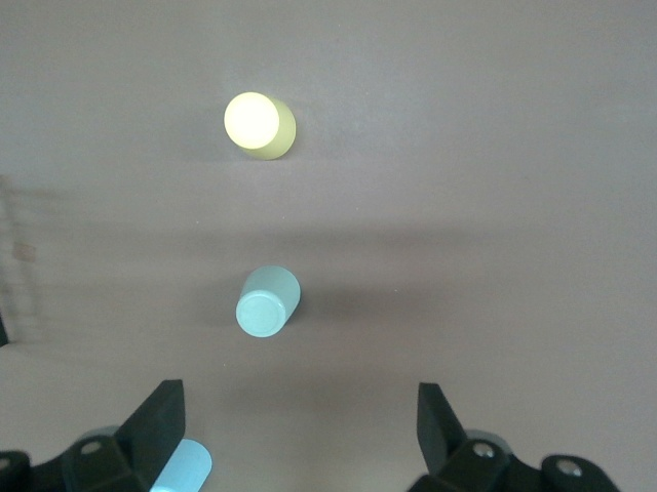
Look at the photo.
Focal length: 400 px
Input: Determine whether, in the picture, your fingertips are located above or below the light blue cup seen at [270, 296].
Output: below
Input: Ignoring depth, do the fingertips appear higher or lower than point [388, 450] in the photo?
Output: higher
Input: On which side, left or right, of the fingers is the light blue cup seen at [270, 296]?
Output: left
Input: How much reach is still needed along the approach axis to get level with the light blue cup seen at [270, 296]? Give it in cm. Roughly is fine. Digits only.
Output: 27
